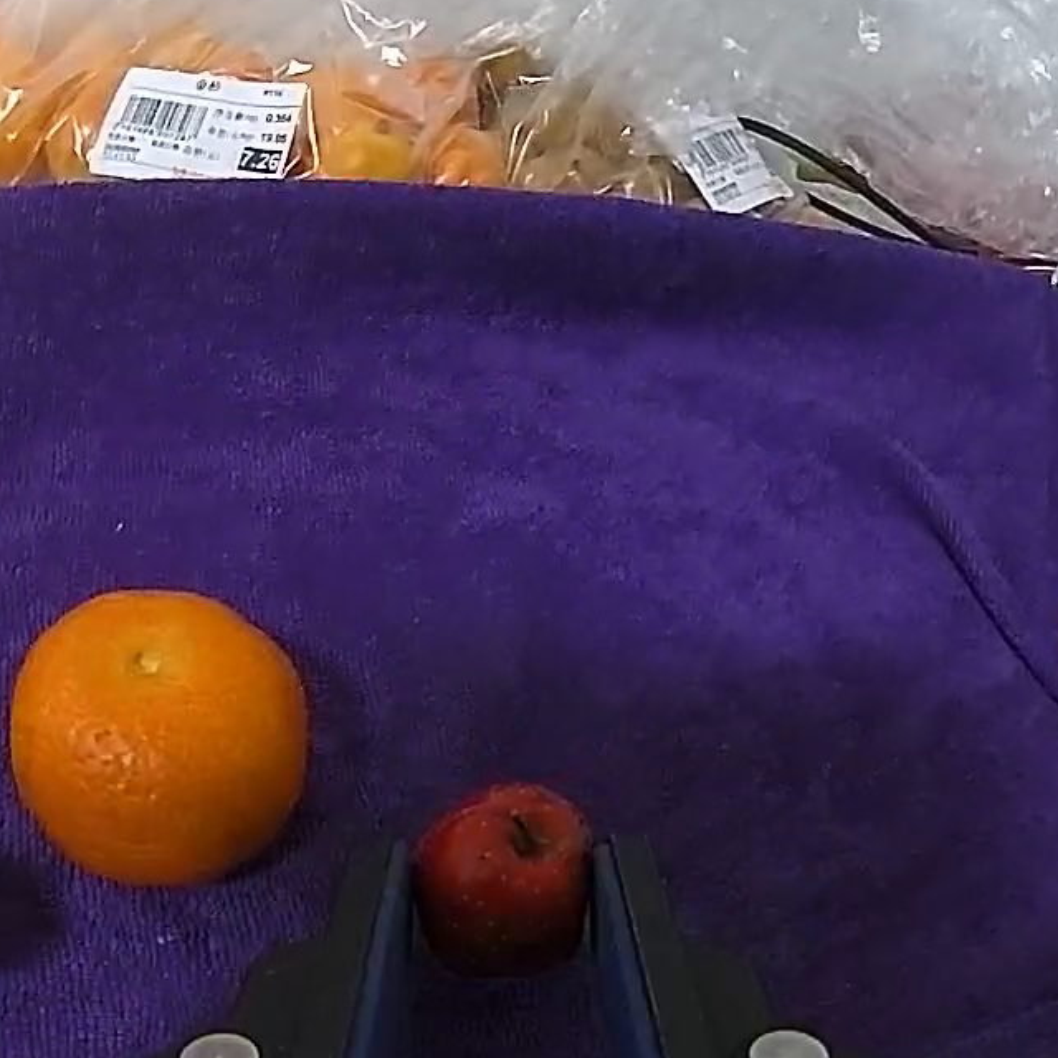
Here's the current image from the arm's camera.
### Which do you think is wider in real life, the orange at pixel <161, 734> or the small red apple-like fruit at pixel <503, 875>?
the orange

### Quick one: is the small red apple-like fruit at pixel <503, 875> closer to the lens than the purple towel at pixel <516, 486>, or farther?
closer

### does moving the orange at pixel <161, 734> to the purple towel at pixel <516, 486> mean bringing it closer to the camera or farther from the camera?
farther

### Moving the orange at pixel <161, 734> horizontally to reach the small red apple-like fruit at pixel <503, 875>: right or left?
right

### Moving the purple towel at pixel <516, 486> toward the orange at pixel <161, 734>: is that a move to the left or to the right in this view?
left

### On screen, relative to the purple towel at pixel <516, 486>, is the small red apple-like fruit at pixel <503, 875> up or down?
down

